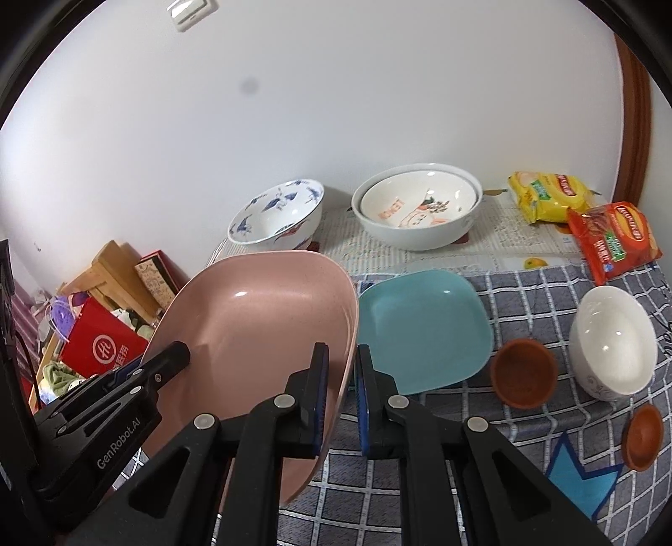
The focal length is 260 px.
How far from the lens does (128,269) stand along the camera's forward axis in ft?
2.190

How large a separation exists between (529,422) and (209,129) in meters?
0.666

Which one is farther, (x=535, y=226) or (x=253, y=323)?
(x=535, y=226)

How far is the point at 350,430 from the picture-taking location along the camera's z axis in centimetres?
21.8

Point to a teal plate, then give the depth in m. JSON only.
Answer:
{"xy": [424, 328], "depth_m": 0.279}

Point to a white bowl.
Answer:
[611,340]

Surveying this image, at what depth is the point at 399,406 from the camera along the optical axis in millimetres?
74

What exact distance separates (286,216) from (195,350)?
1.252 ft

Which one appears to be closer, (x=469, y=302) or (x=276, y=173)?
(x=469, y=302)

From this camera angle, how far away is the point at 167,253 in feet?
2.223

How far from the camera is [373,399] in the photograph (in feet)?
0.259

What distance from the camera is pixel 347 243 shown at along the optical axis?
42.0cm

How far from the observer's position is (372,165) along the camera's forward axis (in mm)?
435

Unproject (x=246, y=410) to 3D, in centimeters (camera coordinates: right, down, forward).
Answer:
(-5.4, 7.0, 12.8)

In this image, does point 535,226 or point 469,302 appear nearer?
point 469,302

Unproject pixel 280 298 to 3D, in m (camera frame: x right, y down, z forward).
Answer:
(-0.037, 0.007, 0.156)

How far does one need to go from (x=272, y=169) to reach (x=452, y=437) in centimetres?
51.6

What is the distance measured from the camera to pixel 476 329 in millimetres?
250

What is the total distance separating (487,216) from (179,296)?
432mm
